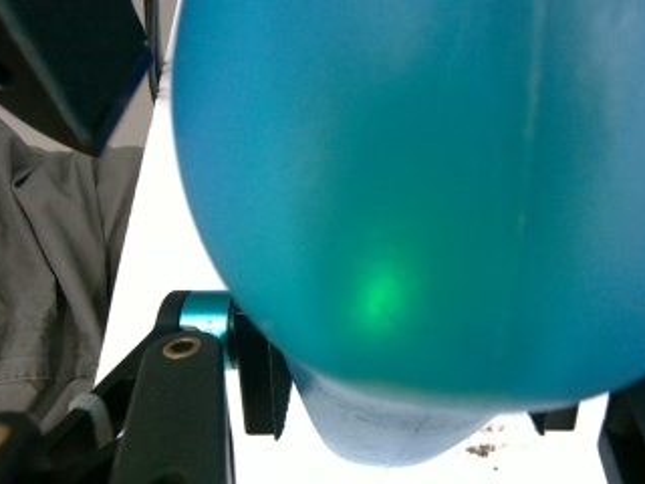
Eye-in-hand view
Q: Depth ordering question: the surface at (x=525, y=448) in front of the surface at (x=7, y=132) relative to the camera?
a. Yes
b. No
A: a
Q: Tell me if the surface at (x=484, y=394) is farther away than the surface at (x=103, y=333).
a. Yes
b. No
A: b
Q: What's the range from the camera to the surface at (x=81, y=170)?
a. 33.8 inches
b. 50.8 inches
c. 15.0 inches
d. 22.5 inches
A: c
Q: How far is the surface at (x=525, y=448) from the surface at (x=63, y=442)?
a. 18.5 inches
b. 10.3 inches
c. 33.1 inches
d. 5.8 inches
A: b
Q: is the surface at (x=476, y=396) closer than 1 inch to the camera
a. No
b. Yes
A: a
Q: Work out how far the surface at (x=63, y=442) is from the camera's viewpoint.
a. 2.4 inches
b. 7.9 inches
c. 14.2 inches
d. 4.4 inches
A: a
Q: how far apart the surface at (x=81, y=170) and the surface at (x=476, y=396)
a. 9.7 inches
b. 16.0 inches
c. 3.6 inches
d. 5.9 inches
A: b
